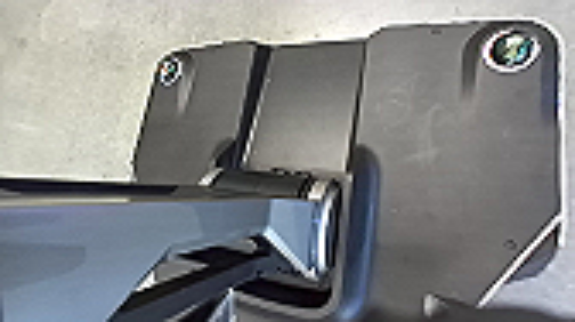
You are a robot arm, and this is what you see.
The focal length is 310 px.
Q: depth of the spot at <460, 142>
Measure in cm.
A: 37.7
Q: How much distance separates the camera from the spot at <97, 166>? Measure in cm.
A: 102.7
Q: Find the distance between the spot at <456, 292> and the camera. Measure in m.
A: 0.339
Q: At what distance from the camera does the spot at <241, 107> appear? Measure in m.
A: 0.513
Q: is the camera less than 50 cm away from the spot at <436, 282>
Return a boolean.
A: true
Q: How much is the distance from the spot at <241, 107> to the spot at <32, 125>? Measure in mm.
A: 1130
